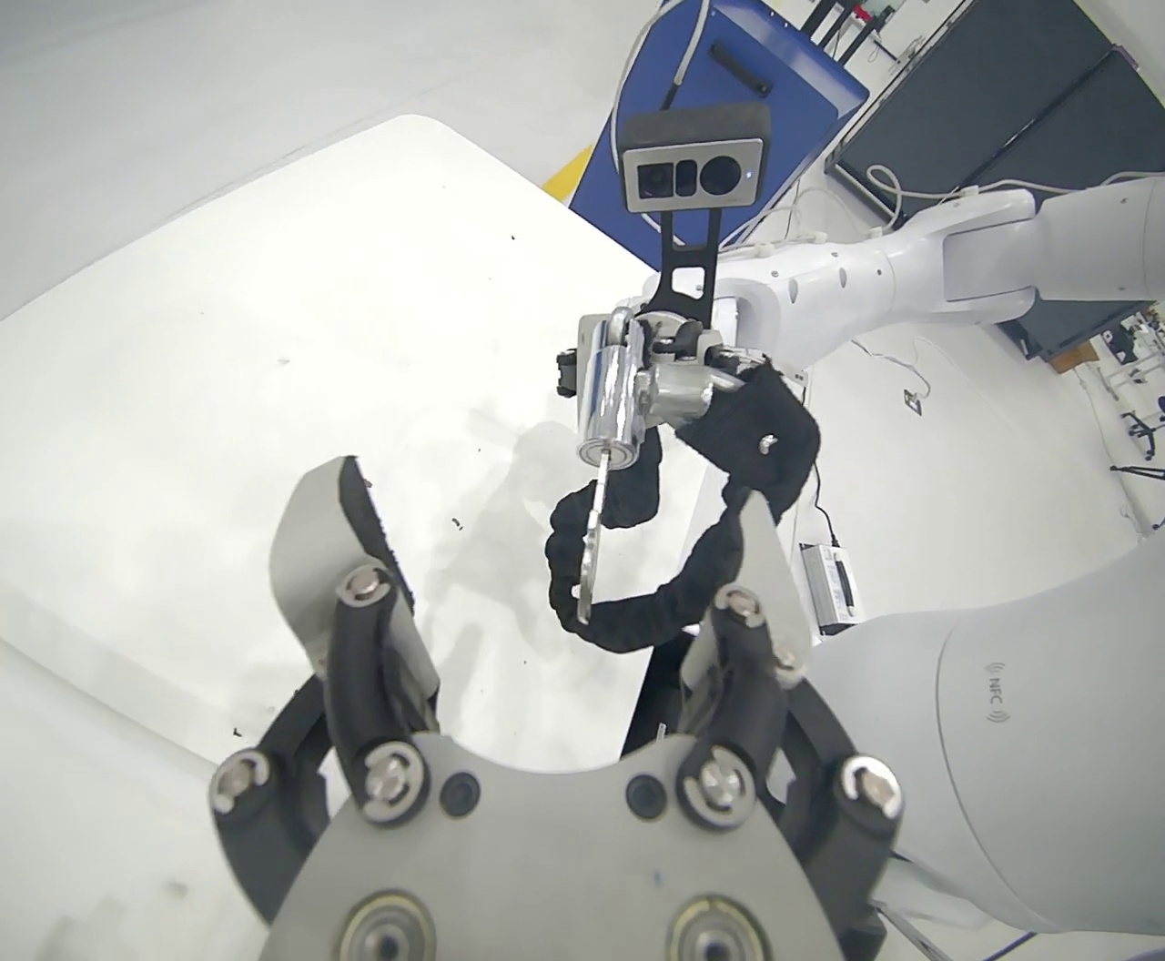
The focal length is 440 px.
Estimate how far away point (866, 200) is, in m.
3.225
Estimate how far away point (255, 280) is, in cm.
39.5
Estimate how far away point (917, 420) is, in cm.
212.0
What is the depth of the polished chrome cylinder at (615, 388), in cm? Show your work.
Actual size ≈ 1.7 cm
Edges: (582, 387), (638, 389)
Size in pixels = √((638 - 582)² + (389 - 387)²) = 56 px
Distance from the camera = focal length × actual size / size in pixels = 440 × 1.7 / 56 = 13.4 cm
